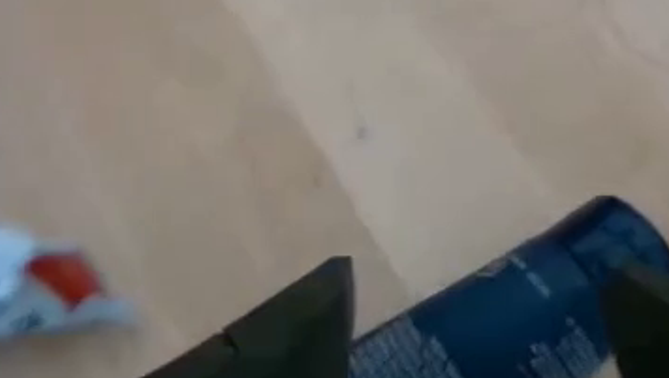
Of the dark blue tube at <500, 352> and the point at <115, 44>, which lies nearer to the camera?

dark blue tube at <500, 352>

The point at <8, 72> to the dark blue tube at <500, 352>, how far? [millimetres] Roughly is fine. Just the number.

145

Could you estimate how far the point at <217, 298> is from the camera? [millimetres] Roughly is fine. Just the number.

146

dist the point at <115, 44> to the point at <436, 172>? [millimetres] Roughly is fine. Just the number.

96

The point at <8, 72> — depth? [millimetres] Roughly is fine. Just the number.

174

